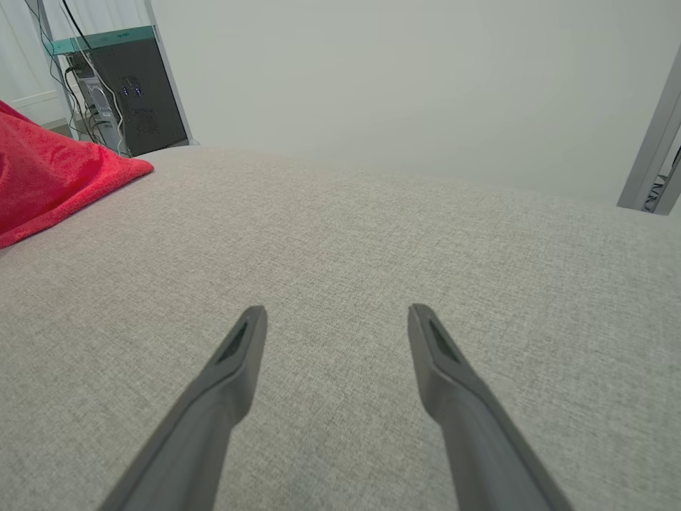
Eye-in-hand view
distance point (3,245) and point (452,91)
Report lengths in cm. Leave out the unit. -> 57.9
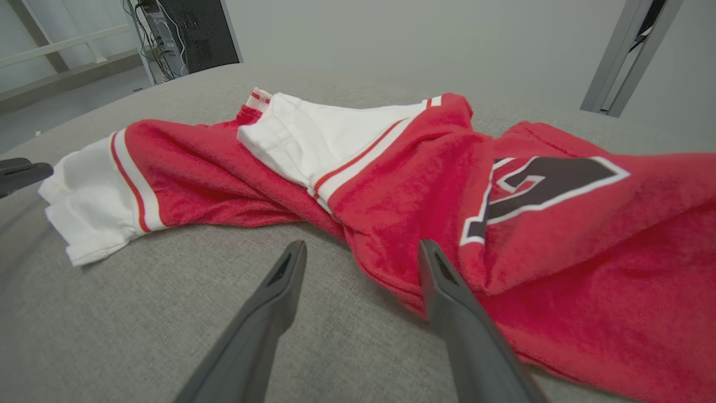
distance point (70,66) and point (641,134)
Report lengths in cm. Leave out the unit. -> 263.7
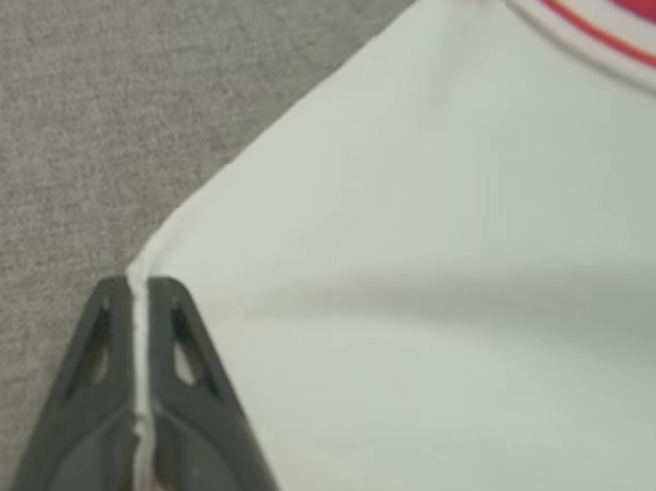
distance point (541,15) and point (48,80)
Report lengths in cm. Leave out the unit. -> 9.7
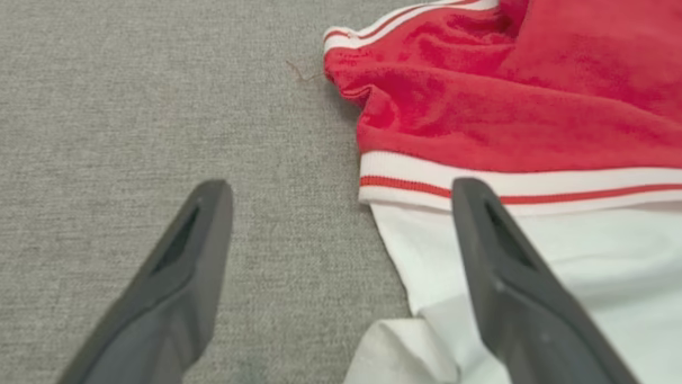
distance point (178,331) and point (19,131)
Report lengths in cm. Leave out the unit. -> 14.7
